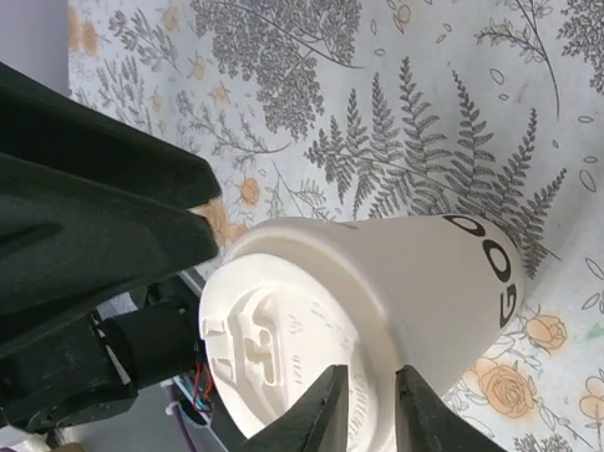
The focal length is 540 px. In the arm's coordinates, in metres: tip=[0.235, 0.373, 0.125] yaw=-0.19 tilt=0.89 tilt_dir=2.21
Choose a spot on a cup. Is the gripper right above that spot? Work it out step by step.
Cup: pixel (374, 295)
Where the gripper would land: (375, 368)
Offset right in the image ≈ -0.003 m
Offset up in the image ≈ 0.020 m
Image right, in the arm's axes = (cos(yaw), sin(yaw)) = (cos(-0.19), sin(-0.19)) = (0.982, -0.189)
Image up, in the arm's axes = (-sin(yaw), cos(yaw)) = (0.189, 0.982)
Move = offset right × image right + offset up × image up = -0.003 × (0.982, -0.189) + 0.020 × (0.189, 0.982) = (0.001, 0.020) m
Target = tip + move = (0.235, 0.373) + (0.001, 0.020) = (0.236, 0.393) m
Distance to move = √(0.001² + 0.020²) = 0.02002 m
Lined up (within 0.02 m)? 0.02002 ≥ 0.02, so no
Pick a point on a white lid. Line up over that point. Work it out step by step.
White lid: pixel (278, 333)
Where the gripper would land: (375, 368)
Offset right in the image ≈ -0.043 m
Offset up in the image ≈ 0.000 m
Image right, in the arm's axes = (cos(yaw), sin(yaw)) = (cos(-0.19), sin(-0.19)) = (0.982, -0.189)
Image up, in the arm's axes = (-sin(yaw), cos(yaw)) = (0.189, 0.982)
Move = offset right × image right + offset up × image up = -0.043 × (0.982, -0.189) + 0.000 × (0.189, 0.982) = (-0.042, 0.008) m
Target = tip + move = (0.235, 0.373) + (-0.042, 0.008) = (0.193, 0.381) m
Distance to move = √((-0.042)² + 0.008²) = 0.043 m
Lined up before moving (within 0.02 m)? 0.043 ≥ 0.02, so no
